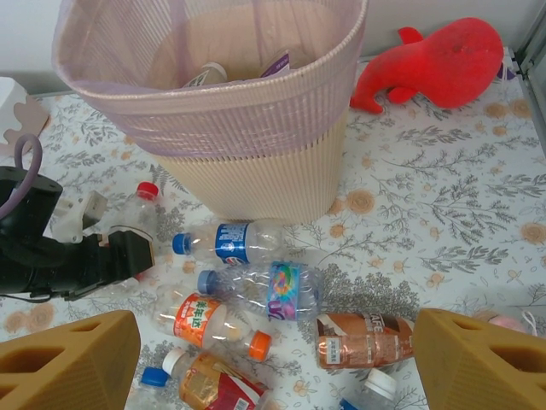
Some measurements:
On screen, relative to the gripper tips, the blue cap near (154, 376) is lower.
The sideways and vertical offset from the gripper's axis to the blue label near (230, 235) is 5.7 cm left and 15.9 cm down.
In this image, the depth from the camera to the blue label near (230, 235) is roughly 44.1 cm.
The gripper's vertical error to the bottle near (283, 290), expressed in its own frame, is 19.8 cm down.
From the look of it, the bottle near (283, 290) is 40.1 cm from the camera.
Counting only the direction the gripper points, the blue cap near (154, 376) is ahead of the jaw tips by 20.1 cm.
